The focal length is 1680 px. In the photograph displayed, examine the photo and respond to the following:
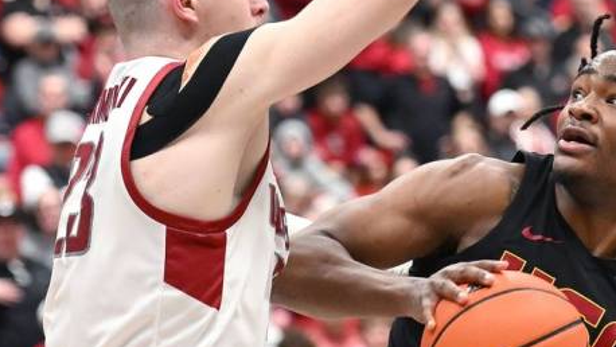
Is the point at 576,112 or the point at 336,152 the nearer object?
the point at 576,112

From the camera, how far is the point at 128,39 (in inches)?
151

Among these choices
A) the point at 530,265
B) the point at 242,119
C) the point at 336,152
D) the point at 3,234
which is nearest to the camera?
the point at 242,119

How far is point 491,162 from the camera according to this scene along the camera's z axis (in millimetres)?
4377

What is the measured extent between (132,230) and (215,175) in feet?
0.71

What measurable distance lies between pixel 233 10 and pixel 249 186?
415 millimetres

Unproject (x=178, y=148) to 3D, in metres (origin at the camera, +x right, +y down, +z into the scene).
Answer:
(-0.27, -0.05, 3.50)

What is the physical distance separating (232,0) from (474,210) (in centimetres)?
92

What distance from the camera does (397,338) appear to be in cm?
444

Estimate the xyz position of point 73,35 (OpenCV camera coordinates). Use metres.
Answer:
(-1.68, -0.99, 12.18)

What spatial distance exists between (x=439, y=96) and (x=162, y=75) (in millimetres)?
10260

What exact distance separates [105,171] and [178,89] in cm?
24

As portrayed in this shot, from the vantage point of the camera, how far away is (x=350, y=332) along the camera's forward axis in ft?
33.7

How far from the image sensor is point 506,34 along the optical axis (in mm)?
15226

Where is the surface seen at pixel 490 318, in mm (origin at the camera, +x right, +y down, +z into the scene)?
(402, 319, 3687)

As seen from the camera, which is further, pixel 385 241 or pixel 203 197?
pixel 385 241

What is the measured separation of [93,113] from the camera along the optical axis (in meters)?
3.82

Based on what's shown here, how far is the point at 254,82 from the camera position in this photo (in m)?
3.45

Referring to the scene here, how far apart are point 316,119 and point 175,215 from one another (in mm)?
9864

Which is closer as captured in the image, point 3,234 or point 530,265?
point 530,265

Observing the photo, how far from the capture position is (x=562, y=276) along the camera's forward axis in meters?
4.26

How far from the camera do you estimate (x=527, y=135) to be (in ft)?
42.0

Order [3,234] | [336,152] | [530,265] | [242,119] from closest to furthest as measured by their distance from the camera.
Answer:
[242,119], [530,265], [3,234], [336,152]
